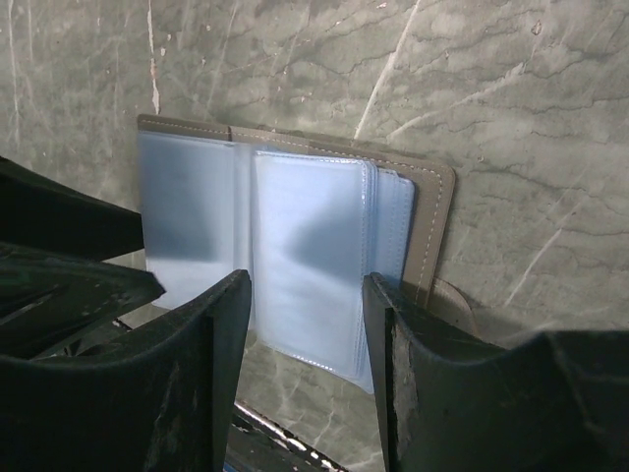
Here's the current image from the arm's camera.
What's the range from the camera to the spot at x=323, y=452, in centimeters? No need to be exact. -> 21cm
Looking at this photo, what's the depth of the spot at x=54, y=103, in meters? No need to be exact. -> 0.27m
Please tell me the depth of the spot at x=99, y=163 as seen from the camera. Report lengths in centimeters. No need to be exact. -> 26cm
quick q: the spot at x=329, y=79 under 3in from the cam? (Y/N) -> N
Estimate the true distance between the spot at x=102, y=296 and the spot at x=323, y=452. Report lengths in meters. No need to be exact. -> 0.14m
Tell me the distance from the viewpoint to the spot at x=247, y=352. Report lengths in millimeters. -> 220mm
